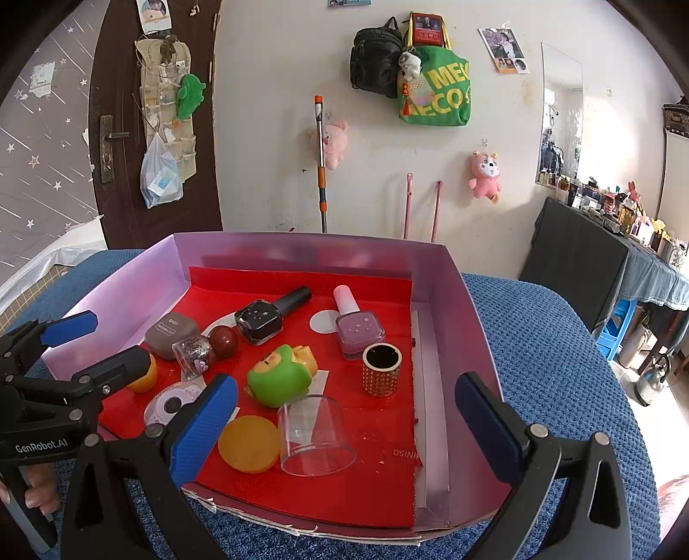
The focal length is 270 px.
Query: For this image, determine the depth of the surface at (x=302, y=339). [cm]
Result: 22.4 cm.
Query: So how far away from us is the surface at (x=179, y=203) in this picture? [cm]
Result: 102.0 cm.
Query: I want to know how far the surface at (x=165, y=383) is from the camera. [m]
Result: 0.172 m.
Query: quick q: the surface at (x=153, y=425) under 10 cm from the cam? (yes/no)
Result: Yes.
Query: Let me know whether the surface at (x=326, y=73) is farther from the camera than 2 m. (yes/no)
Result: No.
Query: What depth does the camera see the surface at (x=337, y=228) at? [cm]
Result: 136.4 cm.
